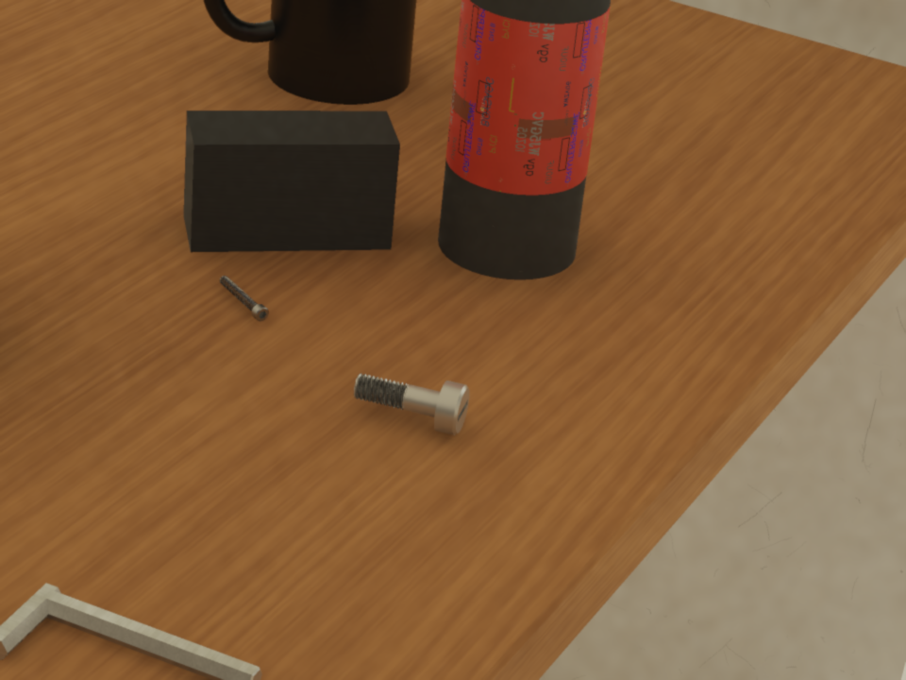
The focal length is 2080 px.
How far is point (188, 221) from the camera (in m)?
0.874
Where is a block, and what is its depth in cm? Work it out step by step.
Pixel: (290, 180)
Edges: (184, 181), (396, 181)
Apparent size = 396 - 184 = 212 px
True size ~ 8.8 cm
Depth = focal length * true size / apparent size = 2080 * 8.8 / 212 = 86.3 cm
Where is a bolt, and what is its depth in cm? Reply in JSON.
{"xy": [245, 299], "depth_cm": 82.9}
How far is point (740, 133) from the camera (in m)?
1.025
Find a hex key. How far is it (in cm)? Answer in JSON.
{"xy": [120, 635], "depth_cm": 64.1}
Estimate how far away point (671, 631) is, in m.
1.421
